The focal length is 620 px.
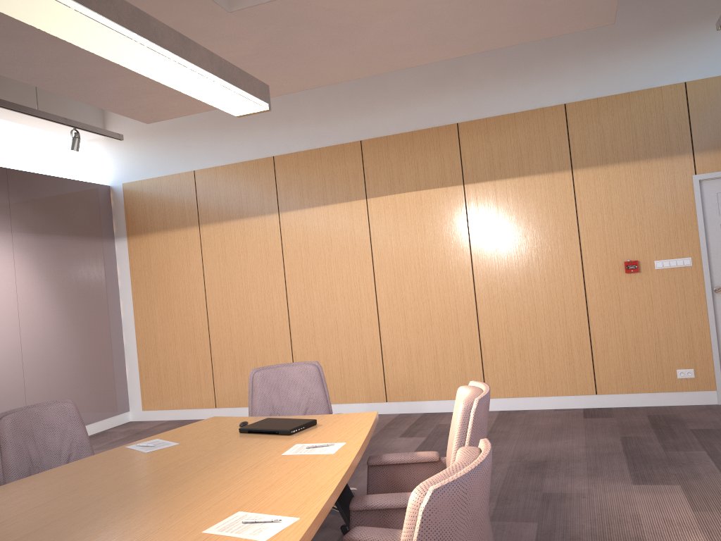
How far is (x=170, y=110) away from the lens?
5.39 metres

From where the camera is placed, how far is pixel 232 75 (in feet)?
9.79

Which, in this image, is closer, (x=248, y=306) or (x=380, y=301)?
(x=380, y=301)

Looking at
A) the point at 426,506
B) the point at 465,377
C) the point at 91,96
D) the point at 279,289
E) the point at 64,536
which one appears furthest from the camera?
the point at 279,289

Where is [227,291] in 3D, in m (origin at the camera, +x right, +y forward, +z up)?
(-1.60, 7.51, -0.25)

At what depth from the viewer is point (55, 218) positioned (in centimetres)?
717

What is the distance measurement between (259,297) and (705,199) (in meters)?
4.79

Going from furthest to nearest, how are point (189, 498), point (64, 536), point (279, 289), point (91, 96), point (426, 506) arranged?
point (279, 289), point (91, 96), point (189, 498), point (64, 536), point (426, 506)

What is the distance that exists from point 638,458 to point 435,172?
346cm

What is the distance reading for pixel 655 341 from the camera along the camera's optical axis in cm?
599

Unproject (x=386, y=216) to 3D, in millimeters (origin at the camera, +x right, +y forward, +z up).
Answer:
(290, 6855, 591)

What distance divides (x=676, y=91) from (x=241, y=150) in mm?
4687

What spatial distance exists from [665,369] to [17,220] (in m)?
6.77

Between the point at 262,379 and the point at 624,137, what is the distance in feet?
14.0

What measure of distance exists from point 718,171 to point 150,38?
5.36 meters

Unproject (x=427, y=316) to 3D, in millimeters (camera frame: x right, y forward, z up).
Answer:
(715, 6714, -496)

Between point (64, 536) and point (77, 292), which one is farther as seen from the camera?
point (77, 292)

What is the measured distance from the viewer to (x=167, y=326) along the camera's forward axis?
779 cm

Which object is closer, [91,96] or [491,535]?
[491,535]

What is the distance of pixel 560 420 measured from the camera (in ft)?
19.0

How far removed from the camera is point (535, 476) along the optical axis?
169 inches

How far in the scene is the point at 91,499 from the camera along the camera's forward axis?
2.23 meters

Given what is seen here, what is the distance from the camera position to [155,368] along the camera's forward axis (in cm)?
785
